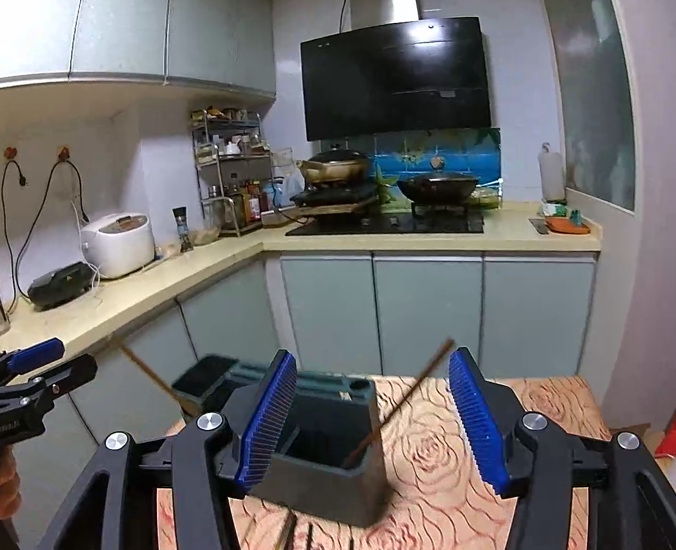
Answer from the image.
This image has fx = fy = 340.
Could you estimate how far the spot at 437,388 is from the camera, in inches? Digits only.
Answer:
19.7
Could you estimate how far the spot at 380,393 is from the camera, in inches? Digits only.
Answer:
20.2
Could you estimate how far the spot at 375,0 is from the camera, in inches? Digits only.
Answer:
46.3
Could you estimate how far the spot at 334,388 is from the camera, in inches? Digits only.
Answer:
11.4
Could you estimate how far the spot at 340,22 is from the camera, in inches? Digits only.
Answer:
52.8
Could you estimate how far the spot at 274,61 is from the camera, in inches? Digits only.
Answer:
61.0
